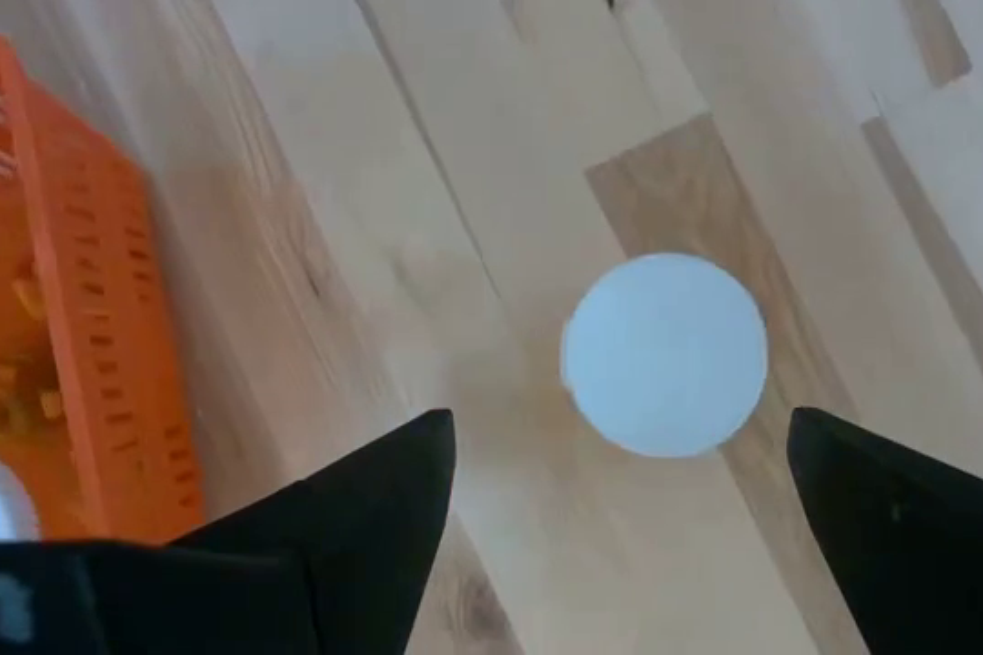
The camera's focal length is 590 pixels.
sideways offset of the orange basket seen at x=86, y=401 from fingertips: left 0.127 m
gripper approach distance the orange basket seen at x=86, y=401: 0.029 m
